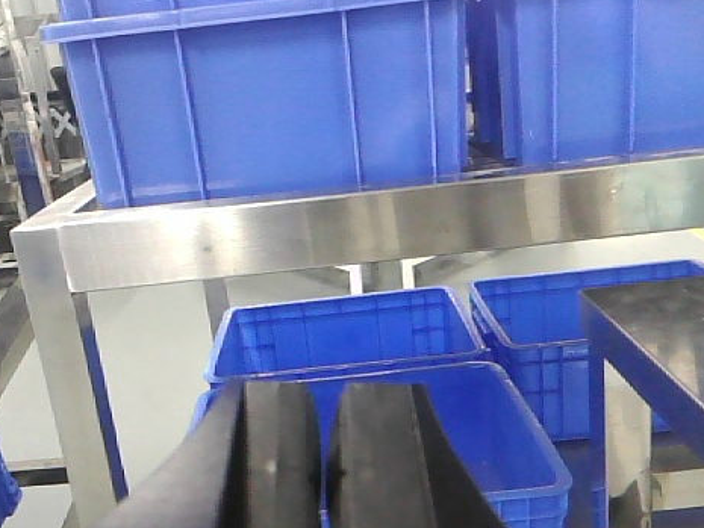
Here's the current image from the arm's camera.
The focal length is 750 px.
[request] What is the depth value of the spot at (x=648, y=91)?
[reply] 26.0 inches
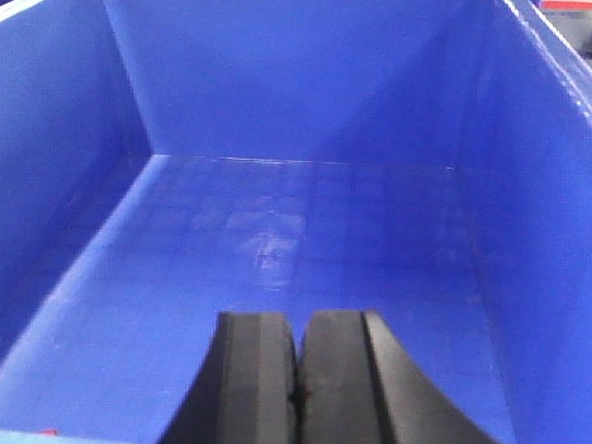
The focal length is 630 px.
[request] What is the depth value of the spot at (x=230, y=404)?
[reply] 3.4 inches
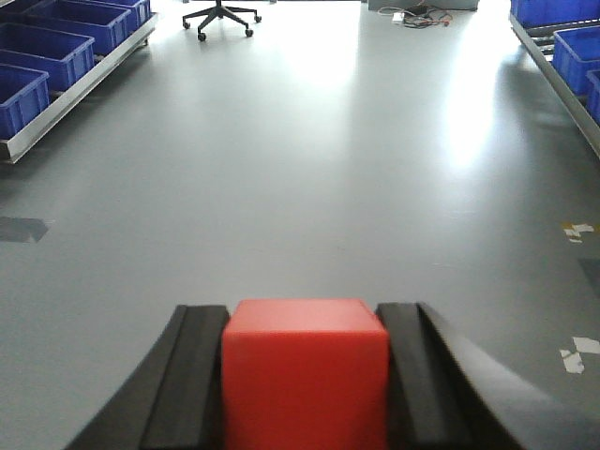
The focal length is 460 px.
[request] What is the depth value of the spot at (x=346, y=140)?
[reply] 88.0 inches
